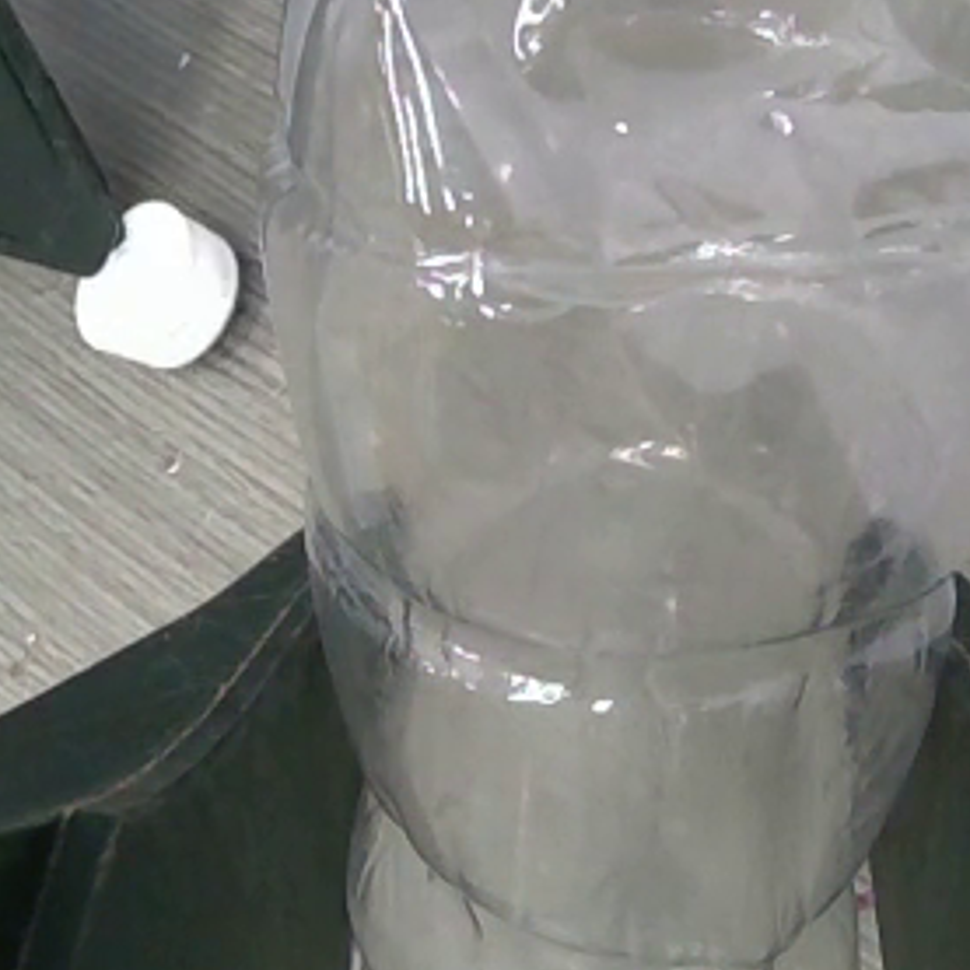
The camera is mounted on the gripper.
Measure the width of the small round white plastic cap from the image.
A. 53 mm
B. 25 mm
B. 25 mm
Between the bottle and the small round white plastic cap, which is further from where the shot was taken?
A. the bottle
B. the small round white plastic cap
B. the small round white plastic cap
